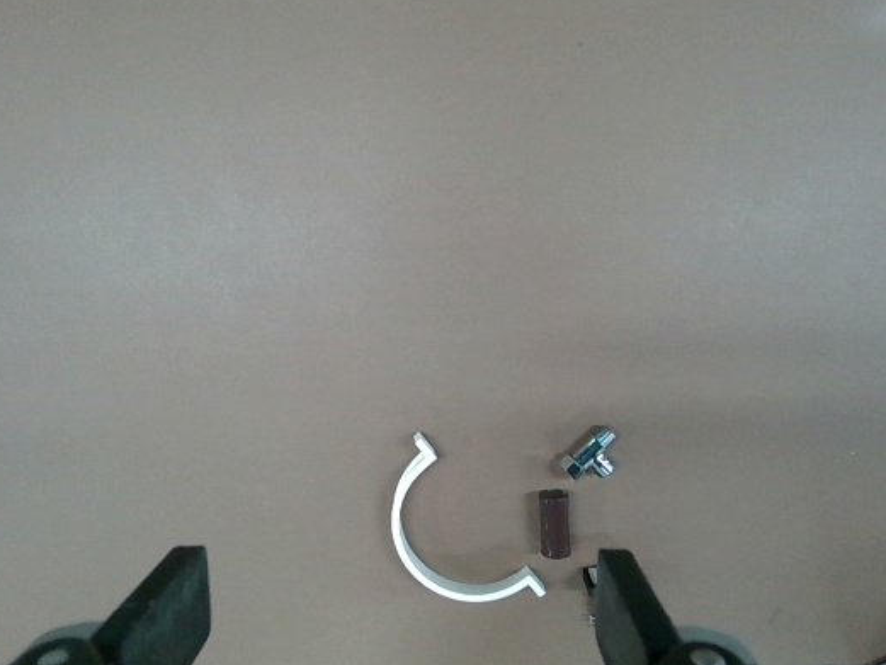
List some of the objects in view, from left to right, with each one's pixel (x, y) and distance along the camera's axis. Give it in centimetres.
1. white curved plastic handle: [446, 587]; 65.5 cm
2. dark brown cylinder: [553, 504]; 64.1 cm

